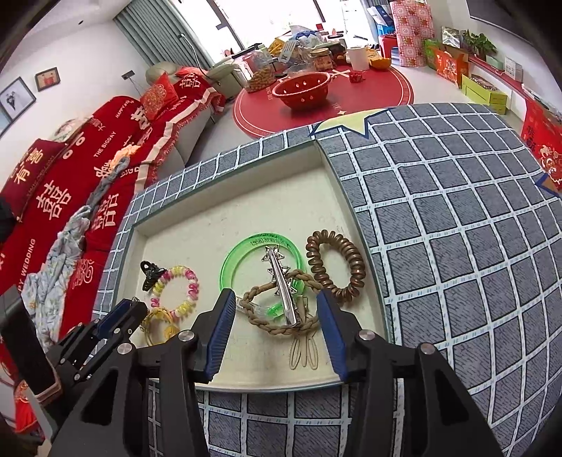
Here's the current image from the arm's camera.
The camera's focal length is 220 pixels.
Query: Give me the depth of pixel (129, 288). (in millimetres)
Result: 246 millimeters.
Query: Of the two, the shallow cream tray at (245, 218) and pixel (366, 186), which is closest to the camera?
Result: Pixel (366, 186).
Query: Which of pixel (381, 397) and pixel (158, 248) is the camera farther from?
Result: Pixel (158, 248).
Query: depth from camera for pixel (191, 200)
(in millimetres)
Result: 253 millimeters.
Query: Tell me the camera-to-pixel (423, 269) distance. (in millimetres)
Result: 136 millimeters.
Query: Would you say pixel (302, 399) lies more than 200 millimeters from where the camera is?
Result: Nope.
